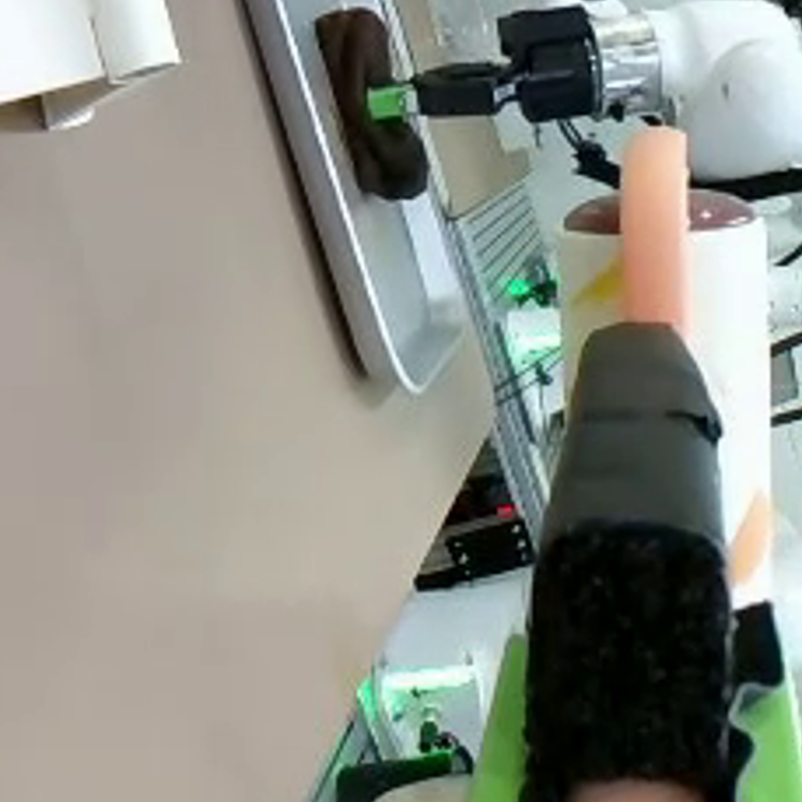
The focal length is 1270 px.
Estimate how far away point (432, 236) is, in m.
1.149
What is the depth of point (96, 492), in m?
0.469
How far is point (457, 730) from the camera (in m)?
1.090
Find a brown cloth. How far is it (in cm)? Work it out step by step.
Location: (355, 43)
Opposite edges: (345, 13), (400, 198)
Size in pixels = sqrt((400 - 345)**2 + (198 - 13)**2) = 193 px
Real size ~ 15.1 cm
Depth = focal length * real size / size in pixels = 1270 * 15.1 / 193 = 99.4 cm
